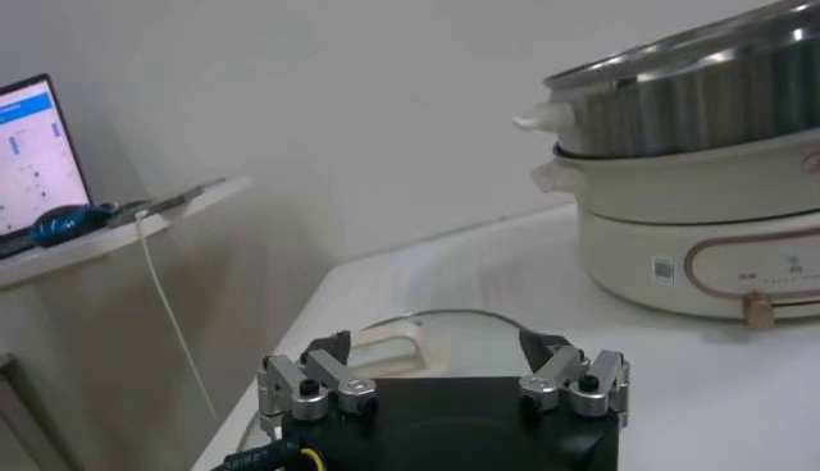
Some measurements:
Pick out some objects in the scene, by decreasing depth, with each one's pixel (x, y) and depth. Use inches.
1. laptop: [40, 170]; 27.3 in
2. blue computer mouse: [60, 224]; 18.3 in
3. beige plastic handle: [554, 175]; 16.0 in
4. beige plastic handle: [550, 117]; 14.9 in
5. beige plastic handle: [423, 359]; 14.0 in
6. white electric cooker: [689, 160]; 11.5 in
7. stainless steel steamer pot: [754, 74]; 10.2 in

